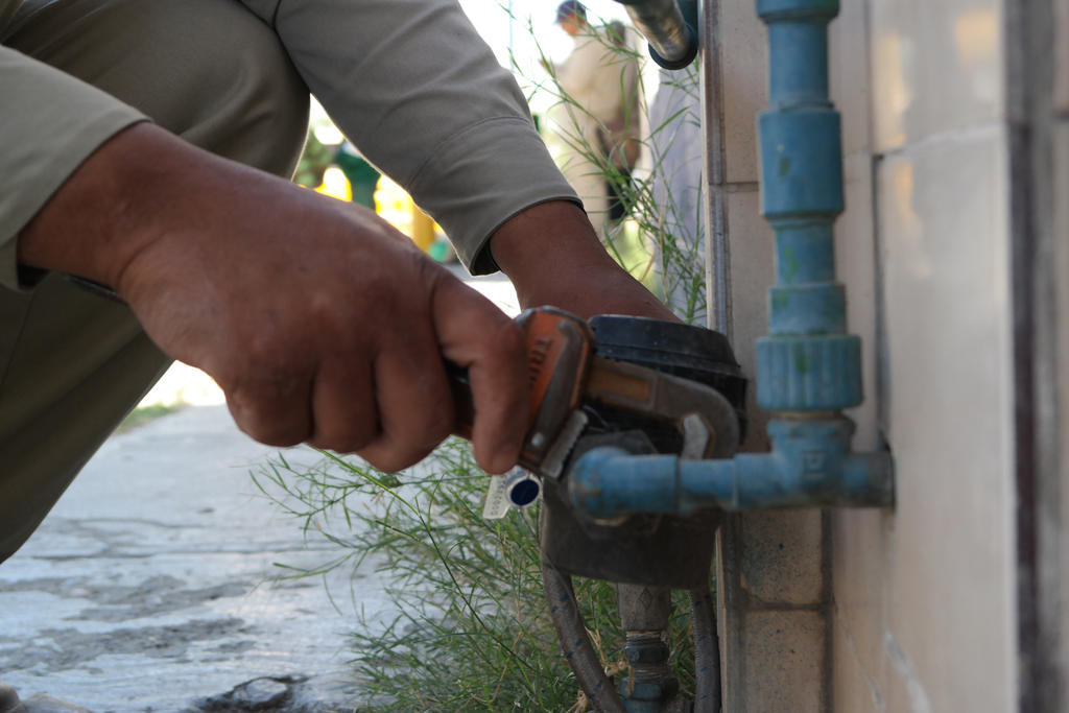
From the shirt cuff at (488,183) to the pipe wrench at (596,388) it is 11in.
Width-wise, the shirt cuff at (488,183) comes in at 4in.
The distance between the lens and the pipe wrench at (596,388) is 34in.
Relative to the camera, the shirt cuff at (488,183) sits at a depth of 44in.
